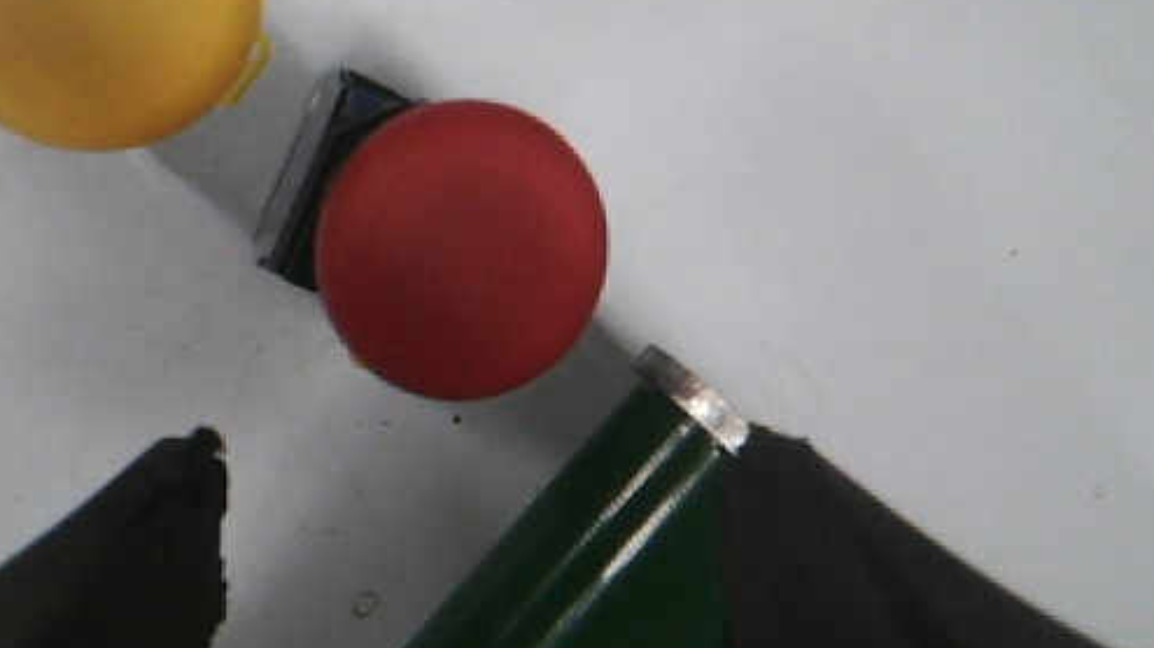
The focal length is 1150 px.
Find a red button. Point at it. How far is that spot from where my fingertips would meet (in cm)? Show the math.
Where the fingertips would meet: at (477, 581), depth ~ 11.6 cm
Red button: at (462, 220), depth ~ 14.4 cm
Forward = object depth - fingertip depth = 14.4 - 11.6 = 2.8 cm
Right of the fingertips ~ -0.2 cm
Down from the fingertips ~ -3.7 cm
Straight-line distance = sqrt(forward**2 + right**2 + down**2) = sqrt(2.8**2 + (-0.2)**2 + (-3.7)**2) = 4.6 cm
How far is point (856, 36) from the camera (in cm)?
24.2
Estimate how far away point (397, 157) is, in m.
0.141
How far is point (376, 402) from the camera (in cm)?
22.6
